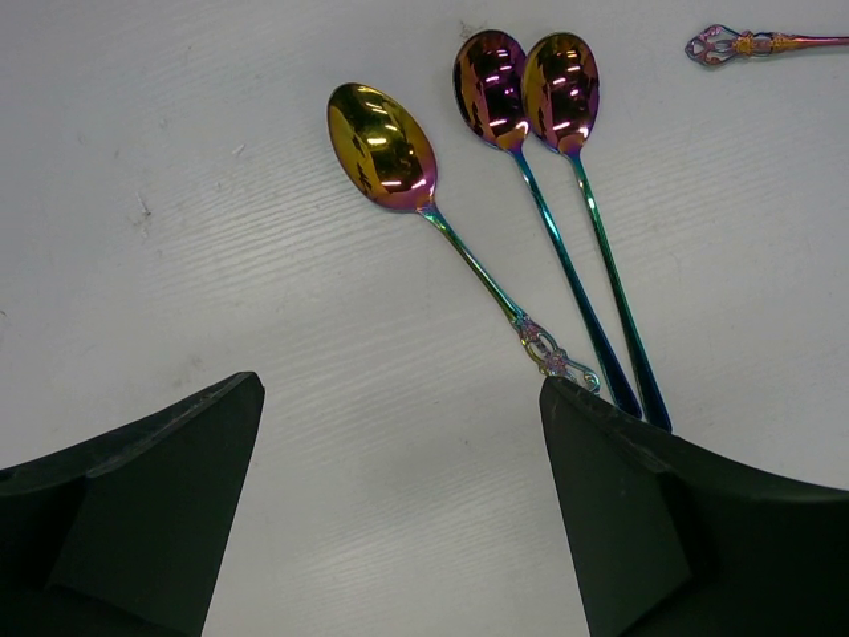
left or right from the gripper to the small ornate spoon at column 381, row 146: Left.
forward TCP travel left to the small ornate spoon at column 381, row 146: 0.133 meters.
